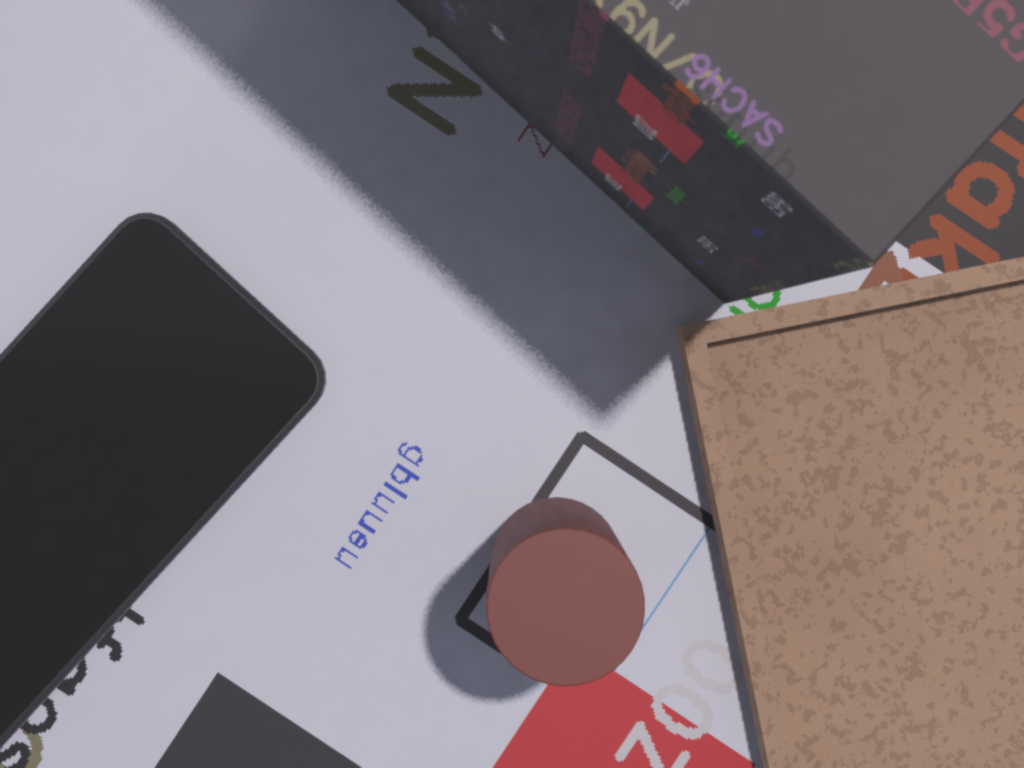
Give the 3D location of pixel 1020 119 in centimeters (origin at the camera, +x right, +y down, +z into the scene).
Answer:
(14.9, -7.8, 49.4)

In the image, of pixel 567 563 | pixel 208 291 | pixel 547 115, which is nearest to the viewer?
pixel 567 563

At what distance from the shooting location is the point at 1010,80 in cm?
29.0

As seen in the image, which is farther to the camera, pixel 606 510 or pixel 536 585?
pixel 606 510

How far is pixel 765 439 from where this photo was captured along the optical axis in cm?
49.3

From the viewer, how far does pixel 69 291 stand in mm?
487

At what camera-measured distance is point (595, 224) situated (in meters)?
0.495

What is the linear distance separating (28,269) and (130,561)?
0.299 ft

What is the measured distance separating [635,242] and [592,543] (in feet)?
0.395

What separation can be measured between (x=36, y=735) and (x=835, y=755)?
0.236 meters

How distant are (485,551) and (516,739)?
0.056 meters

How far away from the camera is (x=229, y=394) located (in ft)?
1.599

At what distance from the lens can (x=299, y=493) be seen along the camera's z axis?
496 millimetres

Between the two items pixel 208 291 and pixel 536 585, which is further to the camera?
pixel 208 291

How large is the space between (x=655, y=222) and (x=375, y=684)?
0.159 m

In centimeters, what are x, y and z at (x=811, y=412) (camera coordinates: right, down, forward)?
(8.8, 0.8, 49.3)

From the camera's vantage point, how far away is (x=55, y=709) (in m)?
0.497

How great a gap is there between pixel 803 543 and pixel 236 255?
187mm

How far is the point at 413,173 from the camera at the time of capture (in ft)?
1.622

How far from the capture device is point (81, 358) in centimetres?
48.7

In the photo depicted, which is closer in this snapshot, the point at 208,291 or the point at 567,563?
the point at 567,563

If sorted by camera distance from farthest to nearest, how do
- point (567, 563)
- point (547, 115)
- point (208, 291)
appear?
point (208, 291)
point (547, 115)
point (567, 563)

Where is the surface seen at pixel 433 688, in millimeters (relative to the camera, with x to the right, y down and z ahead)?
(-23, 90, 497)
